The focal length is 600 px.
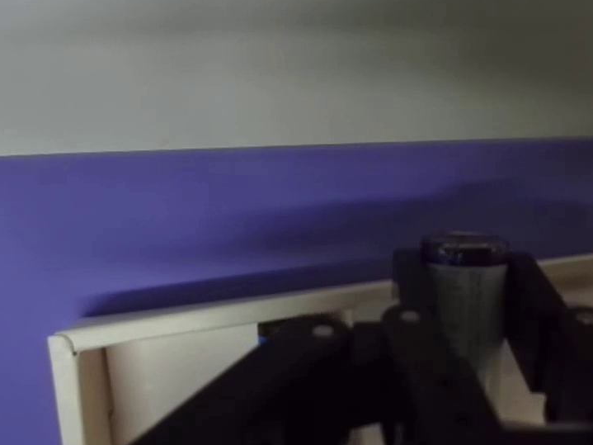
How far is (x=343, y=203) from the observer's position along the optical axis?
213mm

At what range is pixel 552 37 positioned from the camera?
0.706ft

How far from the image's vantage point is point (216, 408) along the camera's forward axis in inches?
3.88

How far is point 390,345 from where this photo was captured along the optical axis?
11.6cm

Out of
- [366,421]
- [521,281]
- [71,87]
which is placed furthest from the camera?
[71,87]

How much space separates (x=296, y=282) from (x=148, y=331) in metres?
0.05

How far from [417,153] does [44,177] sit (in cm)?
12.6

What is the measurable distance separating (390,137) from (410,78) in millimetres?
22

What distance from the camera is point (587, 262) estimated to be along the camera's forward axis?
195 mm

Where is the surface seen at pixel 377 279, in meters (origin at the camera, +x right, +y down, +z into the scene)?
(0.029, 0.020, 0.214)

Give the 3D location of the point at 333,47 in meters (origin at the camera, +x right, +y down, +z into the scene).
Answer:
(0.013, -0.061, 0.212)

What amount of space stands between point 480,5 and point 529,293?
0.398 ft

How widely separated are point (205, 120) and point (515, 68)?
113mm

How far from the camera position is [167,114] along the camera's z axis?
0.21 metres

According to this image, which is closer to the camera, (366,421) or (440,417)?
(440,417)

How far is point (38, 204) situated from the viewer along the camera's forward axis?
20.8cm

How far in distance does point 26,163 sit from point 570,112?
0.19 meters

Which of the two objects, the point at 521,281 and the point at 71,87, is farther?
the point at 71,87

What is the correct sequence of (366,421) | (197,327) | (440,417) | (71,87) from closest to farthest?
(440,417) → (366,421) → (197,327) → (71,87)

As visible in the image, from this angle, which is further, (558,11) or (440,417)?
(558,11)

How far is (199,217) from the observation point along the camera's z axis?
0.692ft

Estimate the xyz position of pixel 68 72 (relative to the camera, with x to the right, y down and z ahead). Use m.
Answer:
(-0.074, -0.049, 0.208)

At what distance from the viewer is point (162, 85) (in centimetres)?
20.9
